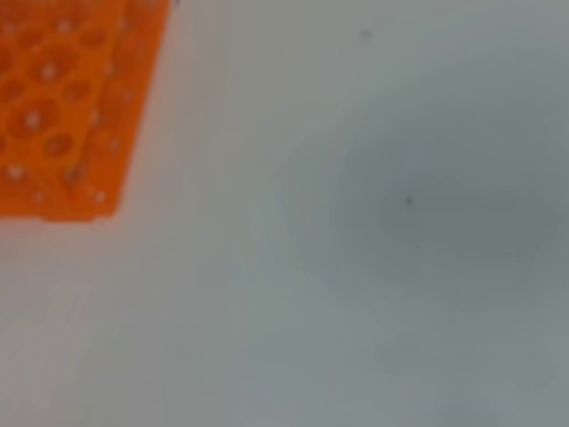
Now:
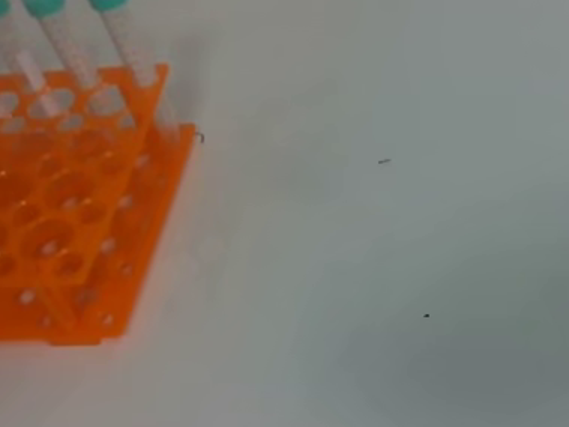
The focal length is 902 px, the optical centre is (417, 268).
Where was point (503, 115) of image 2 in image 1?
out of view
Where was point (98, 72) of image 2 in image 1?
out of view
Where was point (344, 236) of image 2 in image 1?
[331, 111]
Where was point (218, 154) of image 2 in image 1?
[198, 17]
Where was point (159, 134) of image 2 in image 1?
out of view
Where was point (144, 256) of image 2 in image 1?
[130, 129]
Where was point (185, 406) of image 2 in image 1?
[181, 283]
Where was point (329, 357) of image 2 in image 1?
[319, 236]
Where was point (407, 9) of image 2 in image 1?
out of view
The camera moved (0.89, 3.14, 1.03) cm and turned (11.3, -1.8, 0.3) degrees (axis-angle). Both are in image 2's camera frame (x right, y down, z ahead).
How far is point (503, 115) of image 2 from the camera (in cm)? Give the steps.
Match in image 1: out of view, so can't triangulate
Depth by eye ≈ 56.3 cm
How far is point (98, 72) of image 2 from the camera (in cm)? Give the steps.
Match in image 1: out of view, so can't triangulate
Depth by eye ≈ 52.1 cm
